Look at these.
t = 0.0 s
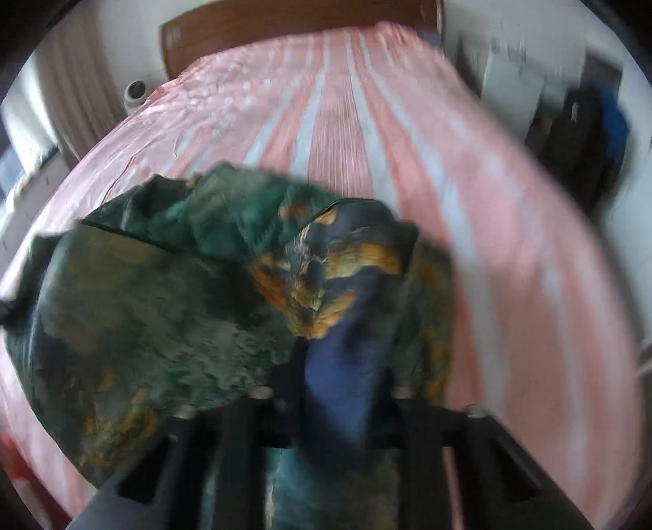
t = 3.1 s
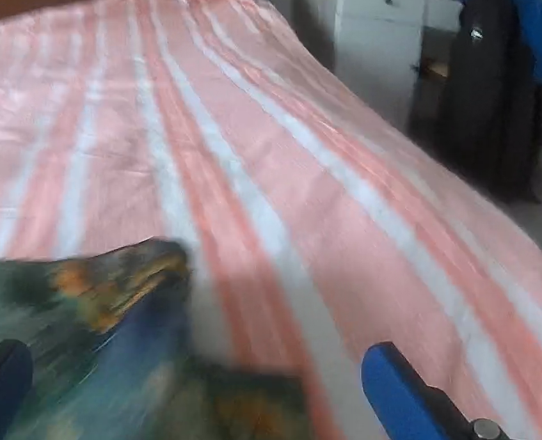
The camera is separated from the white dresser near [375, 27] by 1.433 m.
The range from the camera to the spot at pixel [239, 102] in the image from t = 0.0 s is 0.531 m.
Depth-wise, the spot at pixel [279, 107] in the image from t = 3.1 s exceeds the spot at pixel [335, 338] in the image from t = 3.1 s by 0.355 m.
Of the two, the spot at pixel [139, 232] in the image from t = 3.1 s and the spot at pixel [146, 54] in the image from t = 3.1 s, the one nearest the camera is the spot at pixel [139, 232] in the image from t = 3.1 s.
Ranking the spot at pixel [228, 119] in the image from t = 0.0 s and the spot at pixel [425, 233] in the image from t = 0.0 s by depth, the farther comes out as the spot at pixel [228, 119] in the image from t = 0.0 s.
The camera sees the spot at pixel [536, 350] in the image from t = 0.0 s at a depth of 0.157 m.
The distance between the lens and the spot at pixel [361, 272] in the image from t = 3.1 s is 0.319 m.
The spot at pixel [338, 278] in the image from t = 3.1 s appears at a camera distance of 0.315 m.
